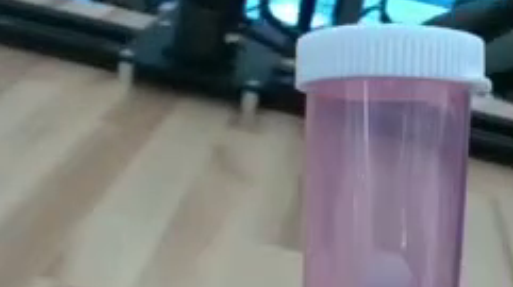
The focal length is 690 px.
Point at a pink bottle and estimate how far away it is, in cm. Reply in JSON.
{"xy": [390, 77], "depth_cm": 8.8}
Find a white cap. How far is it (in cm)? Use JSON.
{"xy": [348, 49], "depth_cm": 8.7}
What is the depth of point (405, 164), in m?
0.090
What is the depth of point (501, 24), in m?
0.538
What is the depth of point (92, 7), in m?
0.724
